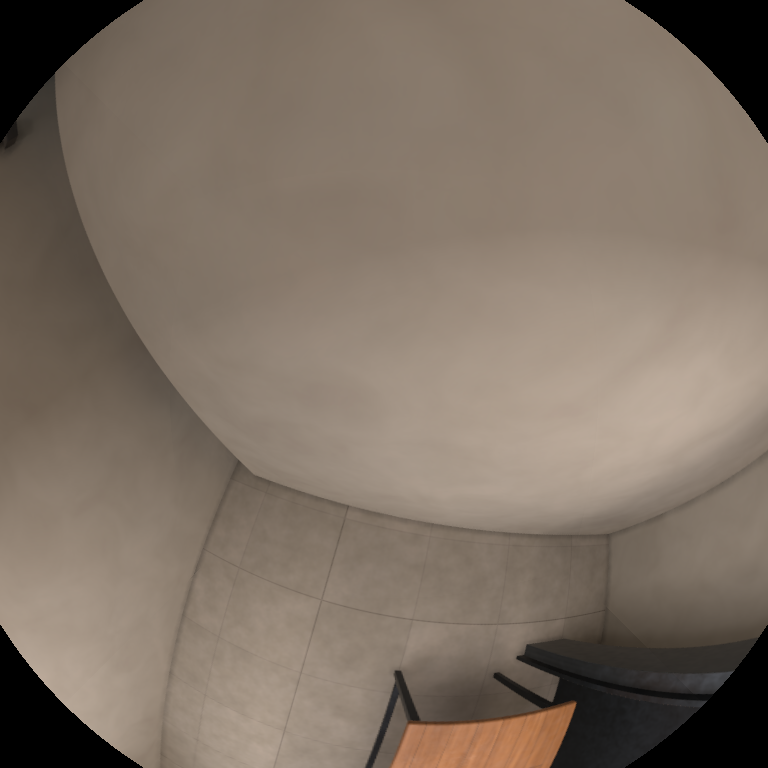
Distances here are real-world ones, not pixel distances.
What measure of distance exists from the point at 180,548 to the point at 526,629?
239.2 cm

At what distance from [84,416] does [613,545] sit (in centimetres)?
344.1

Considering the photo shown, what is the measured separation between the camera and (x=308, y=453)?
42.41 inches

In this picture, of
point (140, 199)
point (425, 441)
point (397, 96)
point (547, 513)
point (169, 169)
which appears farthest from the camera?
point (547, 513)

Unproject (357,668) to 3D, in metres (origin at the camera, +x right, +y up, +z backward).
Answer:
(-0.166, -1.781, -1.035)

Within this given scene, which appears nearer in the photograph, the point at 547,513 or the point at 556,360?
the point at 556,360

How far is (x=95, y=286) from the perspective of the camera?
0.544 metres

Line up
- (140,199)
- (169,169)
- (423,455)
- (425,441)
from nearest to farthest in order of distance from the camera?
(169,169)
(140,199)
(425,441)
(423,455)

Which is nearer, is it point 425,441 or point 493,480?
point 425,441

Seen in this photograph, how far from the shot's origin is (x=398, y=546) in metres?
1.592

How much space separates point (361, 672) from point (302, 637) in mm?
444

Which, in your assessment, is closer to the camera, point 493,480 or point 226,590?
point 493,480

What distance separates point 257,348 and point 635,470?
1.299 metres

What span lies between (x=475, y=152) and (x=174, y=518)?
1954 mm

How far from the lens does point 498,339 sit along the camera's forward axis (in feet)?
1.418

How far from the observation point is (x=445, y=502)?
1.225 meters

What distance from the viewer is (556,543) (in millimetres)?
1566

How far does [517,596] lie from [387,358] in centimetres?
197.1

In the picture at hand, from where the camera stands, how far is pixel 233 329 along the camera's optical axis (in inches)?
22.19

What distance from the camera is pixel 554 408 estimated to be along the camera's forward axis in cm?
53.0

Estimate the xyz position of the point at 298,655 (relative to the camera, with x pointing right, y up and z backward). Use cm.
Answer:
(-54.2, -172.1, -105.3)

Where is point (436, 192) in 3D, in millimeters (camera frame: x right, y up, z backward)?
(65, 236, -275)

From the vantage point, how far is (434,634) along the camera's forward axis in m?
1.206
